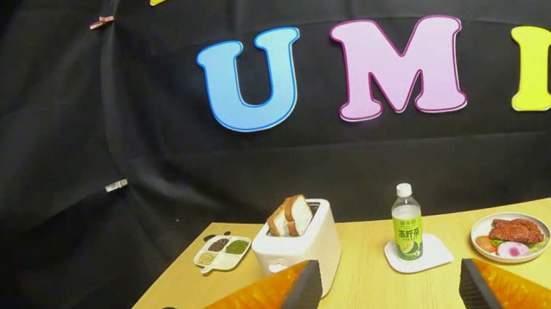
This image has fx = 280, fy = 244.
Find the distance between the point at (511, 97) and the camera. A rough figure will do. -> ~53 centimeters.
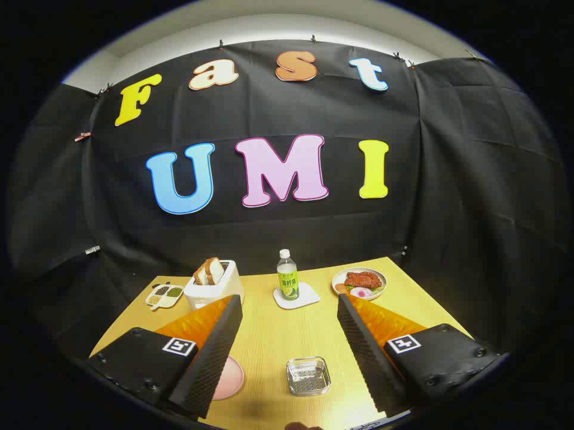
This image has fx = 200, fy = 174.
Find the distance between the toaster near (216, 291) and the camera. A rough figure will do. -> ~46 centimeters.
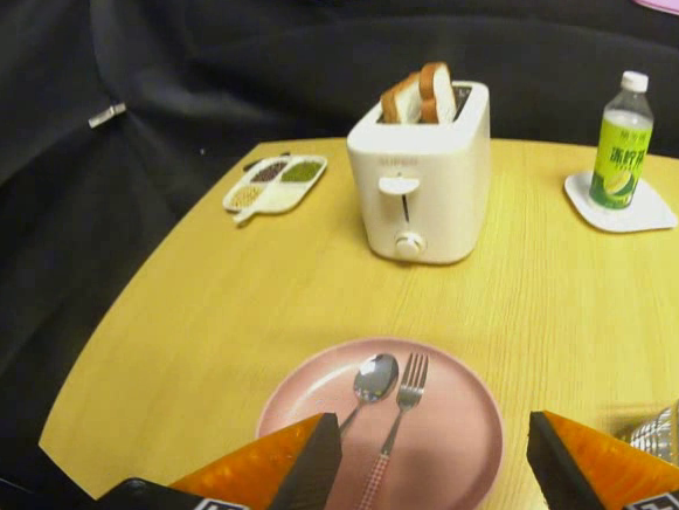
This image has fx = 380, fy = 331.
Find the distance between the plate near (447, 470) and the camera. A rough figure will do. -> ~24 centimeters.
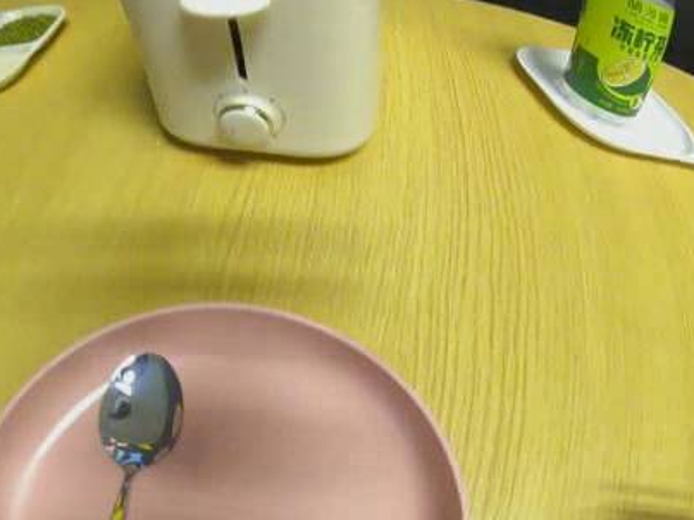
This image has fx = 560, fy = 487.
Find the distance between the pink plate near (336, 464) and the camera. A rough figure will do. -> ~21 centimeters.
